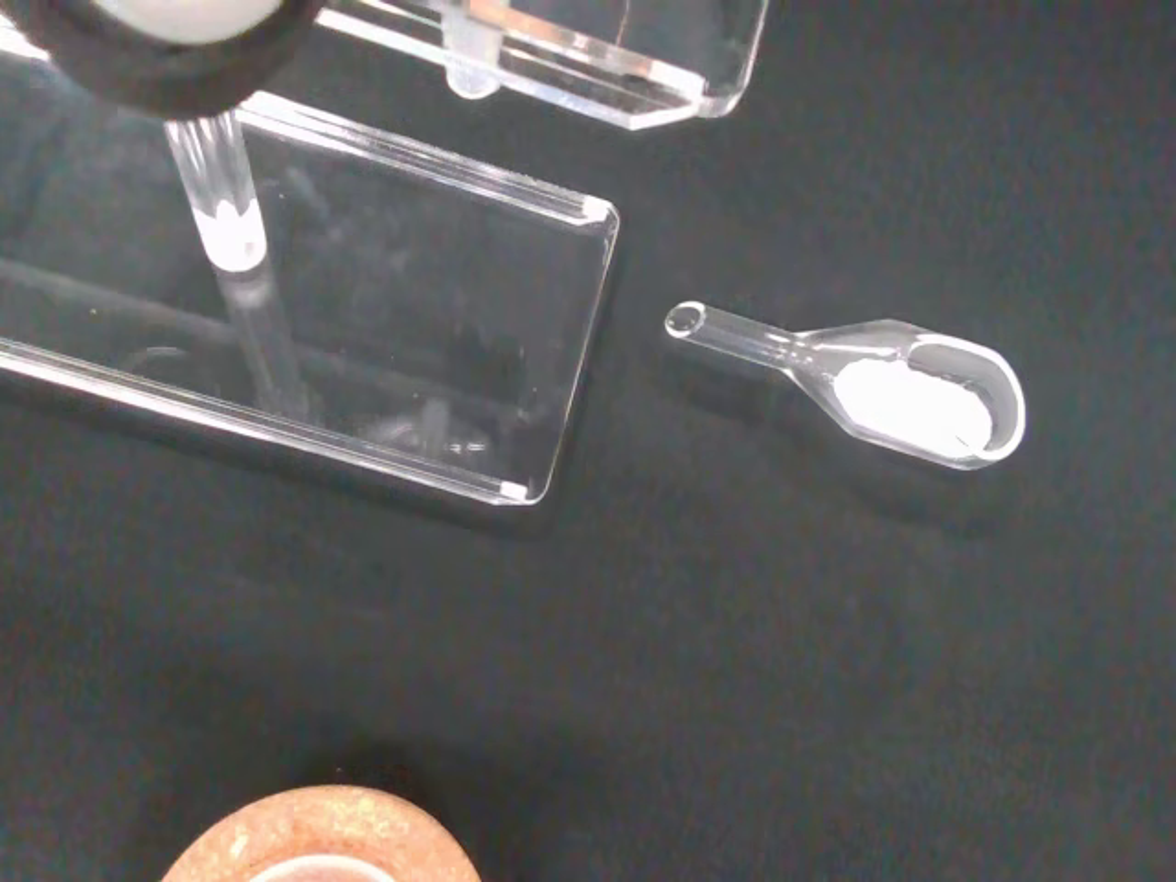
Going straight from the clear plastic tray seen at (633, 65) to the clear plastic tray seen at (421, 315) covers 18 centimeters.
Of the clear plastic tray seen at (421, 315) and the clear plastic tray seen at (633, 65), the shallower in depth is the clear plastic tray seen at (633, 65).
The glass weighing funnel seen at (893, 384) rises 2 centimeters from the table.
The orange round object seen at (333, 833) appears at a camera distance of 25 centimeters.
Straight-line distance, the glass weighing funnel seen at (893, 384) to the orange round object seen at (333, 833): 19 centimeters.
